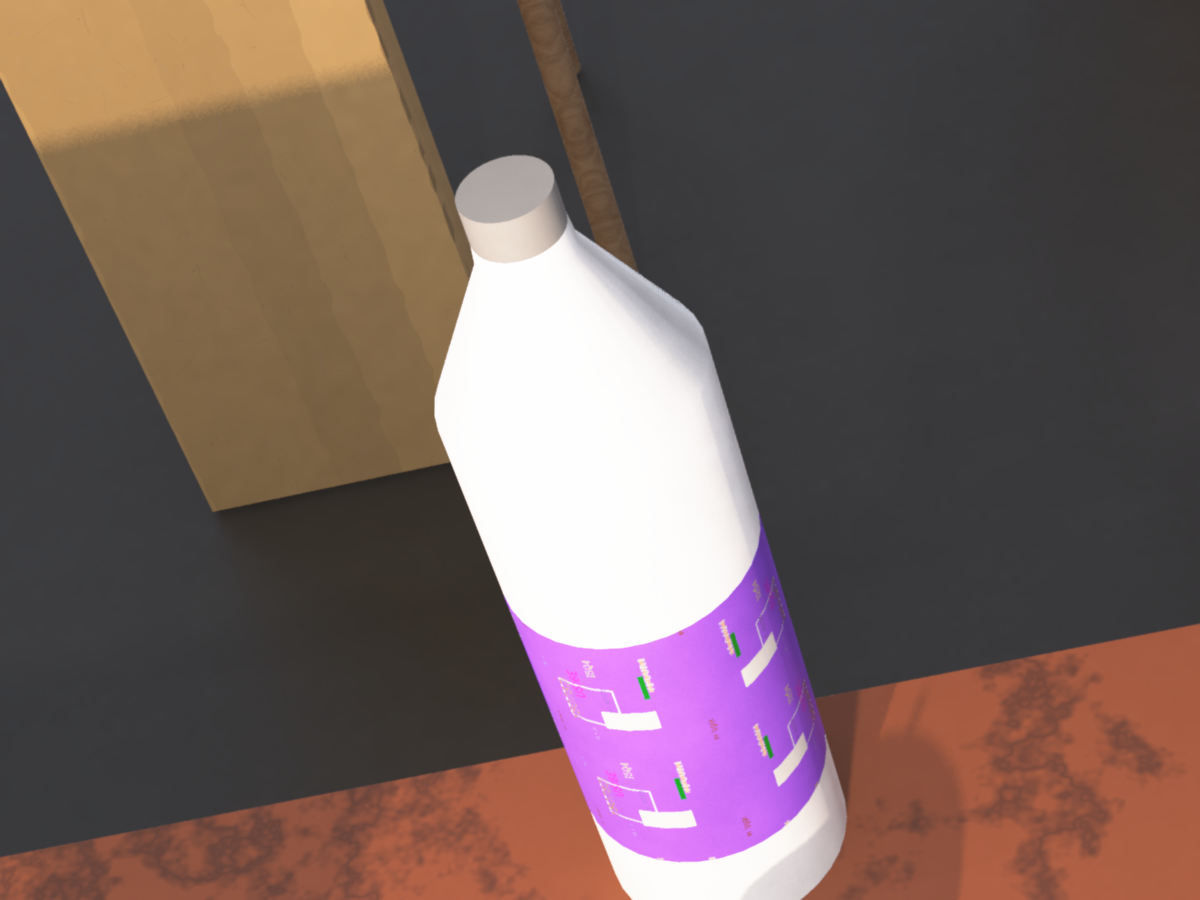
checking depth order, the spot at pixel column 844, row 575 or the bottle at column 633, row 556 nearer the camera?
the bottle at column 633, row 556
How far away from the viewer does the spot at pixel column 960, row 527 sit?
2.34 m
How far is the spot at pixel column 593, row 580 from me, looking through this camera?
0.90 m
